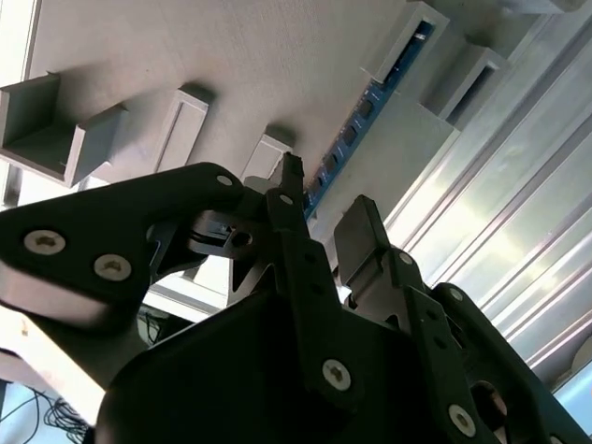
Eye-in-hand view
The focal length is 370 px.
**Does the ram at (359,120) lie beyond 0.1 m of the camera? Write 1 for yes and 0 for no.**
1

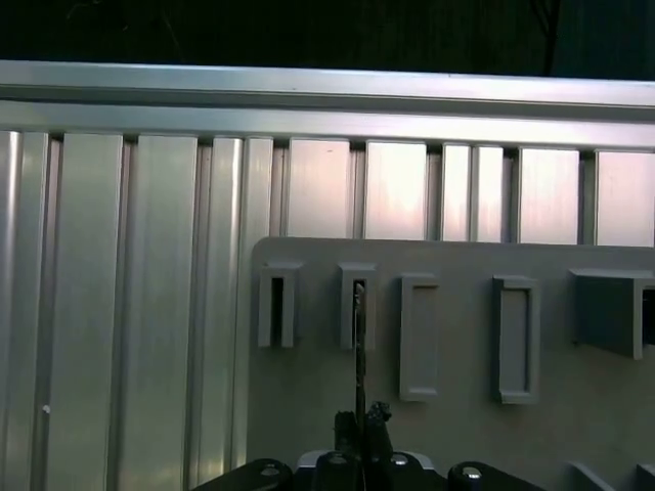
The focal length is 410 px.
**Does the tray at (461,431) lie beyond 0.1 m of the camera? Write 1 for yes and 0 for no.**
1

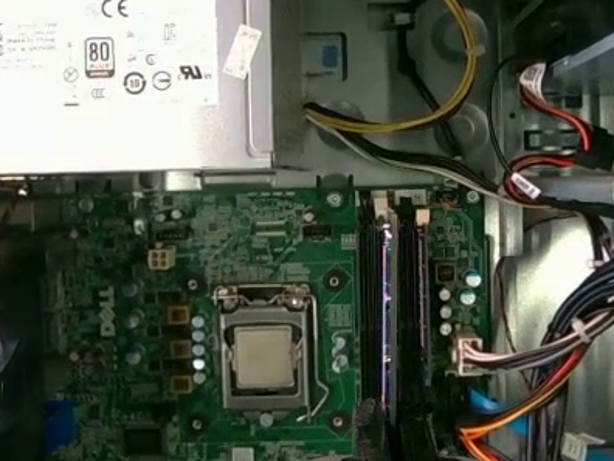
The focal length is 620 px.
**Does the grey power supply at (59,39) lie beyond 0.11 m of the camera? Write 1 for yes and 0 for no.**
1

